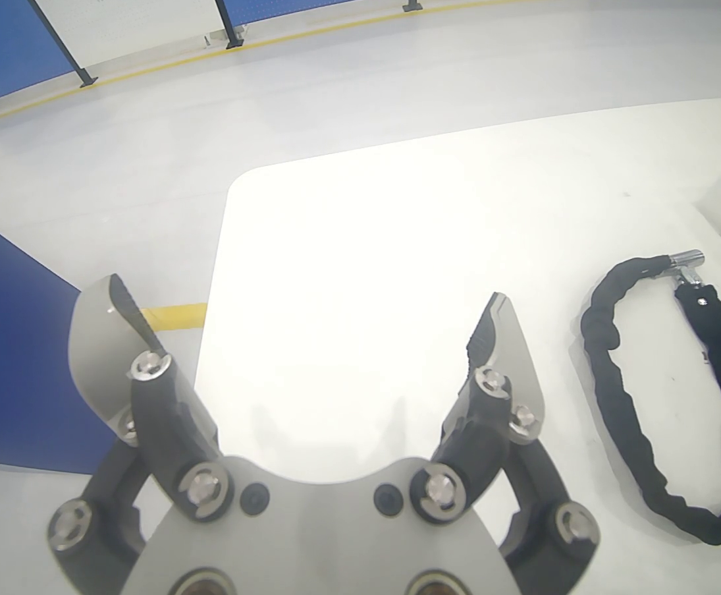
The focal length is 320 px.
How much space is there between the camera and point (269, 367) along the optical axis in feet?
1.03

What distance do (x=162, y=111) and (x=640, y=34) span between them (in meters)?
3.27

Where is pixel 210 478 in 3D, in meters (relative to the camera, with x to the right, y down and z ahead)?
(-0.029, 0.036, 0.060)

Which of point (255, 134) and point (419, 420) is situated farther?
point (255, 134)

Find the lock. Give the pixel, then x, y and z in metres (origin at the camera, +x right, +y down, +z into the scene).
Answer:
(607, 355), at (0.207, 0.049, 0.279)

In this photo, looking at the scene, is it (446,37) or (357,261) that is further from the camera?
(446,37)

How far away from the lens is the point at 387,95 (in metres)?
1.77

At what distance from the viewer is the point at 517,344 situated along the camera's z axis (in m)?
0.10

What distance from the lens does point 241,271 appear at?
38.0cm

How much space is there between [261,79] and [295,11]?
929 millimetres

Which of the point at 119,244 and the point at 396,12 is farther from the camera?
the point at 396,12

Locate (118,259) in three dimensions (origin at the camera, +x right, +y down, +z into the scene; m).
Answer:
(-1.113, -0.173, 1.312)

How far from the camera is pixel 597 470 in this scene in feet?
0.81

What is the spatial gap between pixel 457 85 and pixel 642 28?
1.50 meters

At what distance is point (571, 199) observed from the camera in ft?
1.30

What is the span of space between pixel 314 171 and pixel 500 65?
2029mm

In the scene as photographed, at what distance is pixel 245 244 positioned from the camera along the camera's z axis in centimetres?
40.1

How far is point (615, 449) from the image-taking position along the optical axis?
25.5 centimetres
